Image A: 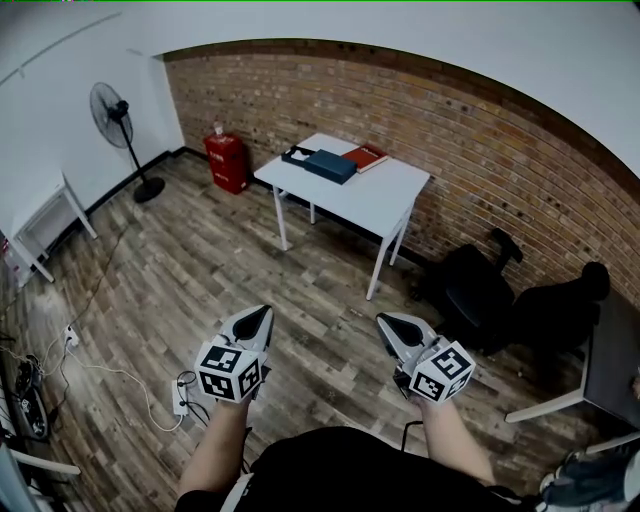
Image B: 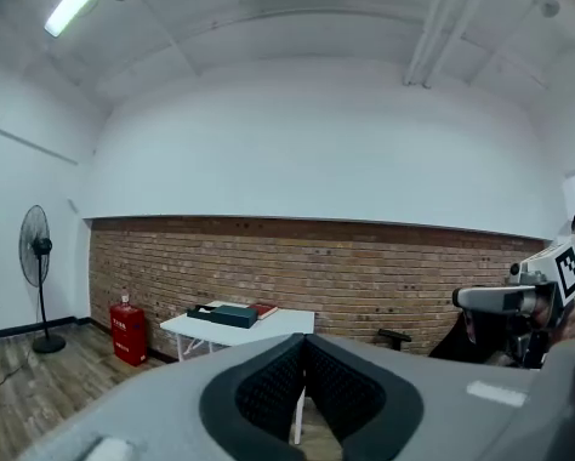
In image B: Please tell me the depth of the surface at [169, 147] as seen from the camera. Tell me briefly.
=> Around 1.55 m.
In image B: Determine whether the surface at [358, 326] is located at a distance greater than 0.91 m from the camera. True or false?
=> true
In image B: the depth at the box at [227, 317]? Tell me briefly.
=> 0.93 m or so.
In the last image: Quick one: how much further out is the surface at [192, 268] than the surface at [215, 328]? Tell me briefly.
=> 0.60 m behind.
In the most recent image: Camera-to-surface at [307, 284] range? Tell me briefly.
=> Roughly 1.29 m from the viewpoint.
